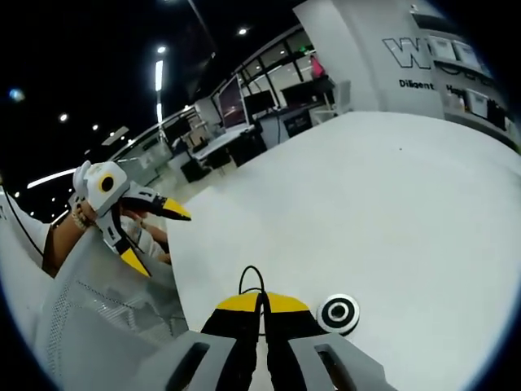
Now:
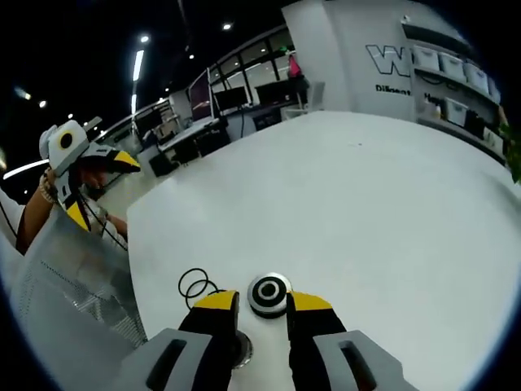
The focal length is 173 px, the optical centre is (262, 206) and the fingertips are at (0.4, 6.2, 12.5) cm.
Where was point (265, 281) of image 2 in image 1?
[334, 303]
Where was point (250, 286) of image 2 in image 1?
[320, 306]
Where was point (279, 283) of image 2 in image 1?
[348, 304]
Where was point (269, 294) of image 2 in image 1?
[338, 315]
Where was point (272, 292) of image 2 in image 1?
[341, 314]
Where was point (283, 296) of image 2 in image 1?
[352, 317]
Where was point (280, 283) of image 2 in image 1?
[348, 303]
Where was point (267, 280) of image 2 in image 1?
[336, 302]
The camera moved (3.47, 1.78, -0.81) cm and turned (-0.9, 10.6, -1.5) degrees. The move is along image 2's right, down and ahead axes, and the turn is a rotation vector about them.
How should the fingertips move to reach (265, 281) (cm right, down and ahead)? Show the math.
Same point in image 1: (334, 303)
Lens distortion: too large to triangulate
Depth ≈ 15.1 cm
Right of the camera ≈ 0.3 cm
Down from the camera ≈ 7.1 cm
From the fingertips = (right, down, depth) - fingertips = (0.3, 7.1, 15.1) - (0.4, 6.2, 12.5) = (-0.1, 0.9, 2.6) cm
Between the fingers? no
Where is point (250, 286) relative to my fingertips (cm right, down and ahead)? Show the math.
Same point in image 1: (320, 306)
Lens distortion: too large to triangulate
Depth ≈ 15.2 cm
Right of the camera ≈ -1.2 cm
Down from the camera ≈ 7.7 cm
From the fingertips = (right, down, depth) - fingertips = (-1.2, 7.7, 15.2) - (0.4, 6.2, 12.5) = (-1.6, 1.5, 2.7) cm
Between the fingers? no
